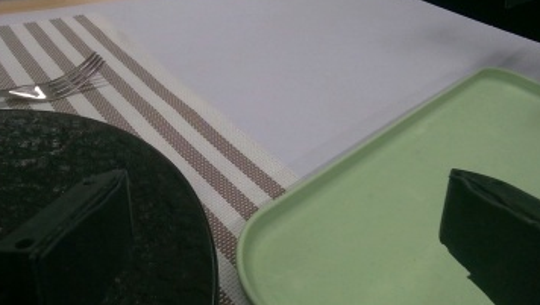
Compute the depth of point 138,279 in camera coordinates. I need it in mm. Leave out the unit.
128
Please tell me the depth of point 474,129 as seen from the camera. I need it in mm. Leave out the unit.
285
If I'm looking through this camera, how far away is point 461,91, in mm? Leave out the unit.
333
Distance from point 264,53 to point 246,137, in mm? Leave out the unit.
139
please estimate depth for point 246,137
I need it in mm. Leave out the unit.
231
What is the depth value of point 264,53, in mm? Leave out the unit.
337
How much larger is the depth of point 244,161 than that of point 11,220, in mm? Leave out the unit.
69
